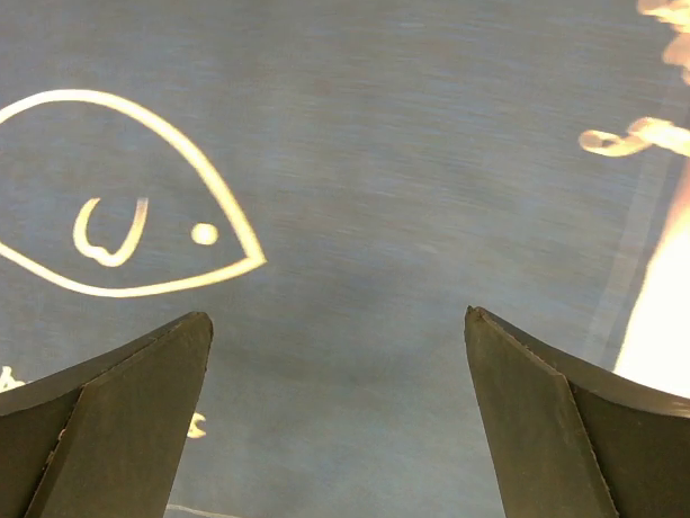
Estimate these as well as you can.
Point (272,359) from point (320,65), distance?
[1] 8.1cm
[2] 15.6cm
[2] 15.6cm
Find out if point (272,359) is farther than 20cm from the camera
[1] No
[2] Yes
[2] Yes
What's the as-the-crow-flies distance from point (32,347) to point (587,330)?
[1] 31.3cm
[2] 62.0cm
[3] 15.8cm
[1] 31.3cm
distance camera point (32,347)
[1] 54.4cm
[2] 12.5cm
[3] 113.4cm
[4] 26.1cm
[4] 26.1cm
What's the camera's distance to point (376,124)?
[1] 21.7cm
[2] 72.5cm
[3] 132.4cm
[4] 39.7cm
[1] 21.7cm
